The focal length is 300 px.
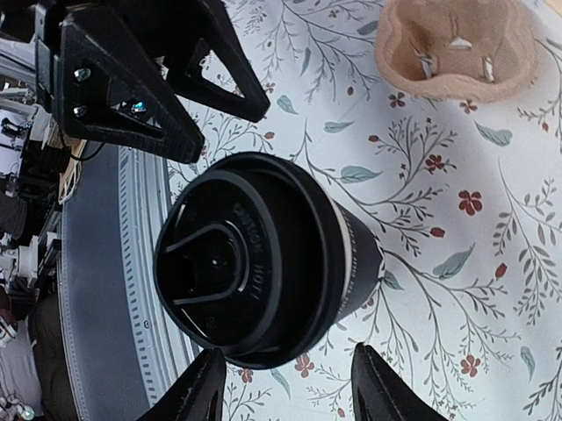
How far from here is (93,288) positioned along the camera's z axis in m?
0.455

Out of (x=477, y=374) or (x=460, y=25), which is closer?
(x=477, y=374)

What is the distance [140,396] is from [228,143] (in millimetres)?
360

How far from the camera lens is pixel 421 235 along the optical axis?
0.594 feet

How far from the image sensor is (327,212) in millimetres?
97

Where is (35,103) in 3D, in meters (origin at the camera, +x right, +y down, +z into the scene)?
(-1.055, -0.447, 0.923)

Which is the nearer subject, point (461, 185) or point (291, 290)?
point (291, 290)

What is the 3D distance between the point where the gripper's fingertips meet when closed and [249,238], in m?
0.044

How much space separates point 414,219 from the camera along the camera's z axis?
0.185m

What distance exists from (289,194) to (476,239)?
0.134m

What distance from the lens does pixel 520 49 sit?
4.61 inches

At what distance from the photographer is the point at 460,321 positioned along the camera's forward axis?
155 millimetres

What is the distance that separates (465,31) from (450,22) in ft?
0.045

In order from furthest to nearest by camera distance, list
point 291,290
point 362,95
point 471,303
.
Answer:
point 362,95
point 471,303
point 291,290

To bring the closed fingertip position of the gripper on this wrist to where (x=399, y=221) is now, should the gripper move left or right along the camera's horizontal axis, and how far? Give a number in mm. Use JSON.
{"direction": "right", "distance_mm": 77}

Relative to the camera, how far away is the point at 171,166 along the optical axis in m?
0.357

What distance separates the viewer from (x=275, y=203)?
95 millimetres

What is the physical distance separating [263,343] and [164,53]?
16.8 cm

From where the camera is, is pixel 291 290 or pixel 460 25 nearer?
pixel 291 290

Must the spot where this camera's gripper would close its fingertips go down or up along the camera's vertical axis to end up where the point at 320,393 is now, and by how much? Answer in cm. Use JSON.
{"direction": "down", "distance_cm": 8.9}

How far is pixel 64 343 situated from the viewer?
1.828ft

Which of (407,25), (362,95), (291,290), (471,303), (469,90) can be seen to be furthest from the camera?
(362,95)

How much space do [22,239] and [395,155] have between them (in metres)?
2.762

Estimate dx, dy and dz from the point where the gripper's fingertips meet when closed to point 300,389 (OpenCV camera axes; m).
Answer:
(0.013, 0.091, 0.114)

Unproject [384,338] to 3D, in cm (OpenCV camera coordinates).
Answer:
(6.9, 8.8, 18.1)

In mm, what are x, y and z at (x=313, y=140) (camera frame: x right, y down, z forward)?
(25, -56, 243)

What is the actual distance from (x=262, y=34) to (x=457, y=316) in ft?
1.104
